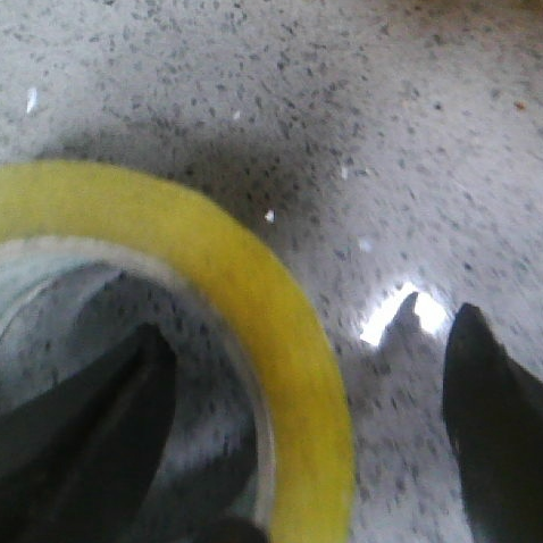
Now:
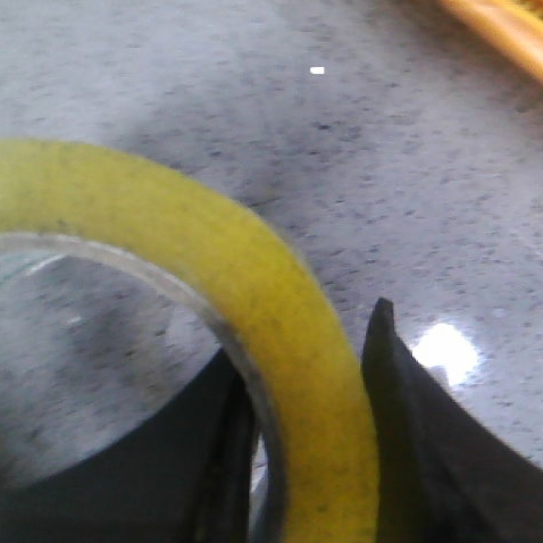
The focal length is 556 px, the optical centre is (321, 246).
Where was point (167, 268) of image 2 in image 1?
moved
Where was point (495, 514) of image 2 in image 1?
on the gripper
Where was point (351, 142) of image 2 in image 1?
[140, 18]
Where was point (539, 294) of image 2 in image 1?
[416, 212]
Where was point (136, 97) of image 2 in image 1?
out of view
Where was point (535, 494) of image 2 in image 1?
on the gripper
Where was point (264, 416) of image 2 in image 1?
on the gripper
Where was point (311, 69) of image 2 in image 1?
out of view
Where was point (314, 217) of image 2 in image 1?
[95, 130]
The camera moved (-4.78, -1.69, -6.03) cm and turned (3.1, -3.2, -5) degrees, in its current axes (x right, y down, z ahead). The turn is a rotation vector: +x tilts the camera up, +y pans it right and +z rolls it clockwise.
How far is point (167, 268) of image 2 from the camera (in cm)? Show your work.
In image 1: it moved, so can't triangulate
Depth by eye ≈ 8.8 cm
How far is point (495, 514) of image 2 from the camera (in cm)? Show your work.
In image 1: it moves with the camera, so can't triangulate
Depth by eye ≈ 6.1 cm
